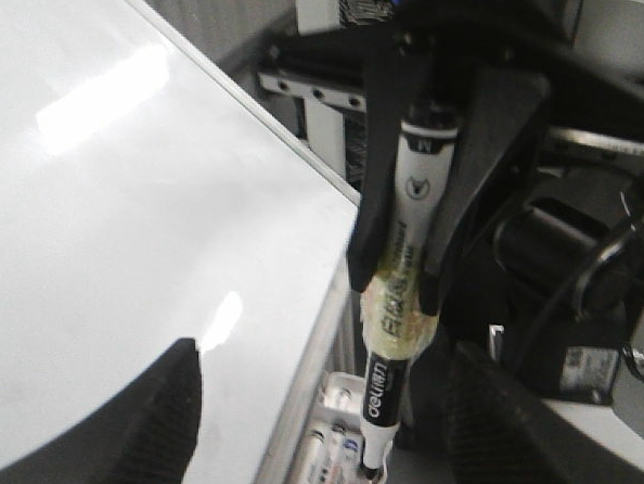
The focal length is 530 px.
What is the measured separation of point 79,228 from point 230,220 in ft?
0.387

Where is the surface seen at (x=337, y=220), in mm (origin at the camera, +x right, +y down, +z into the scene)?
(15, -20, 515)

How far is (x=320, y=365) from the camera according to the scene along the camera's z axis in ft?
1.261

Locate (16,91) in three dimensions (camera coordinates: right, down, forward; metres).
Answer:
(-0.199, -0.098, 0.351)

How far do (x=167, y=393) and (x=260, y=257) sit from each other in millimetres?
320

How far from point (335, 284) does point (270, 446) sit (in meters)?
0.159

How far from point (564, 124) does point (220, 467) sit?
245mm

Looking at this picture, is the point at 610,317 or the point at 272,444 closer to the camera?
the point at 272,444

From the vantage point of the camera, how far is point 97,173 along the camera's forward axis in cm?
35.7

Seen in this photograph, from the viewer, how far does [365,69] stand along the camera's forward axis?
0.181m

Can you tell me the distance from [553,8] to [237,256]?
0.283 metres

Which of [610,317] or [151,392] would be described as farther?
[610,317]

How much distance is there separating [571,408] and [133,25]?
0.508 meters

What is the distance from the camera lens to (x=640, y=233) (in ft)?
1.312

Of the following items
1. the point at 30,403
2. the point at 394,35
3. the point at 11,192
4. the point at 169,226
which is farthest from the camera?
the point at 169,226

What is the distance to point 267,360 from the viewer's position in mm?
363

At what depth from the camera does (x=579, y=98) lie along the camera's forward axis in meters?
0.165

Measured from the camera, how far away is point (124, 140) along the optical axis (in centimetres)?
39.0

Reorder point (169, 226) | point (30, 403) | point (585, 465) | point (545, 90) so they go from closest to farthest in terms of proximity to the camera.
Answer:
point (585, 465) → point (545, 90) → point (30, 403) → point (169, 226)

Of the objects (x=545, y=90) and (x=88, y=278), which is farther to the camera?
(x=88, y=278)

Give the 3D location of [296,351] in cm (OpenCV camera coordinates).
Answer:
(-1.8, 7.8, 38.5)

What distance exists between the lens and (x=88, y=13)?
443 millimetres

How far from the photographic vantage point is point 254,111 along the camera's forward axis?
0.524 meters
